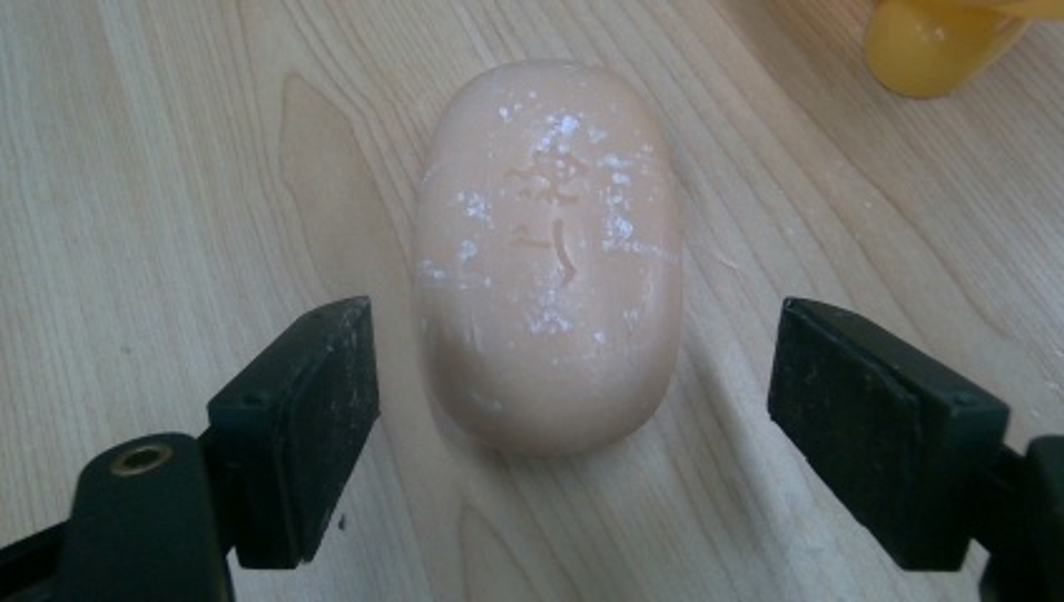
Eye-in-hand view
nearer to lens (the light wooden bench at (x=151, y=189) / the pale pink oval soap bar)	The pale pink oval soap bar.
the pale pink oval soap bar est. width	0.055m.
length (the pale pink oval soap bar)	0.087m.
